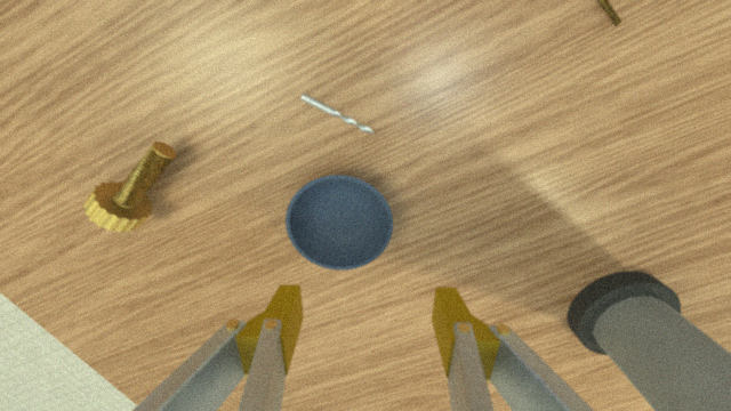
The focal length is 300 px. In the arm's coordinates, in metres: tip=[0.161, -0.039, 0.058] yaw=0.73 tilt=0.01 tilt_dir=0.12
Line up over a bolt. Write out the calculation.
Bolt: at (126, 200)
Spot straight below the gripper: (367, 209)
Error right in the picture ≈ -0.178 m
Error up in the picture ≈ 0.014 m
Picture right, in the arm's axes = (cos(yaw), sin(yaw)) = (cos(0.73), sin(0.73)) = (0.745, 0.667)
Picture up, in the arm's axes = (-sin(yaw), cos(yaw)) = (-0.667, 0.745)
Move = error right * picture right + error up * picture up = -0.178 * (0.745, 0.667) + 0.014 * (-0.667, 0.745) = (-0.142, -0.108) m
Target = tip + move = (0.161, -0.039) + (-0.142, -0.108) = (0.019, -0.147) m
Distance to move = sqrt((-0.142)^2 + (-0.108)^2) = 0.178 m
Lined up before moving (within 0.02 m)? 0.178 >= 0.02, so no
